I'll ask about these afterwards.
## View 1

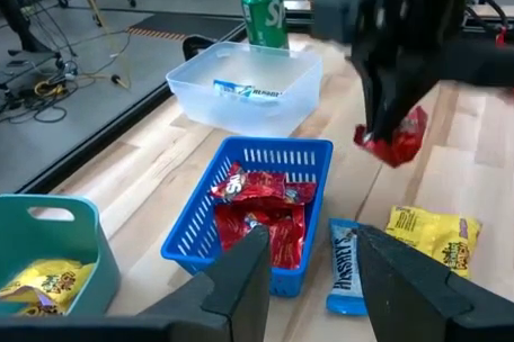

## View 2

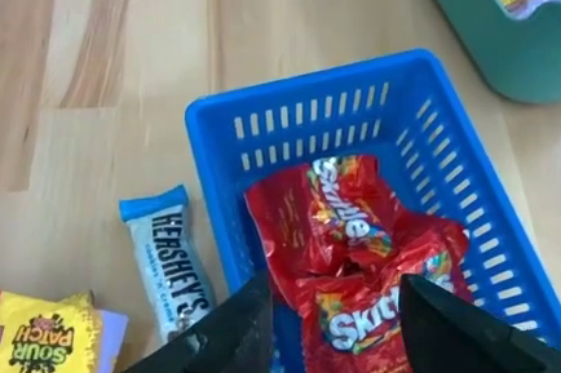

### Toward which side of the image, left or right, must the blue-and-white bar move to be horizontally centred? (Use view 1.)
Left

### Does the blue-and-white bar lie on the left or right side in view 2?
Left

